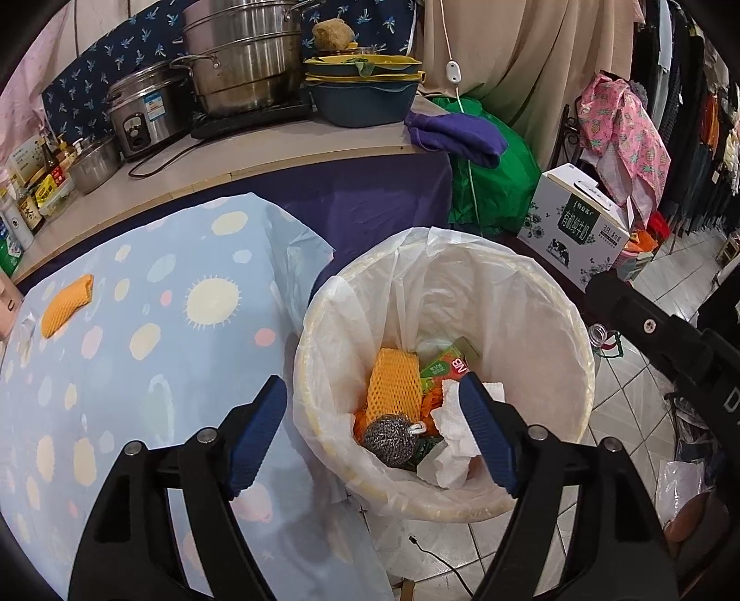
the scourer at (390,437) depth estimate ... 276 mm
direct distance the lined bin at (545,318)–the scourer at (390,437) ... 202 mm
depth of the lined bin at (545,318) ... 245 mm
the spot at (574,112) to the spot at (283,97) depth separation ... 132 mm
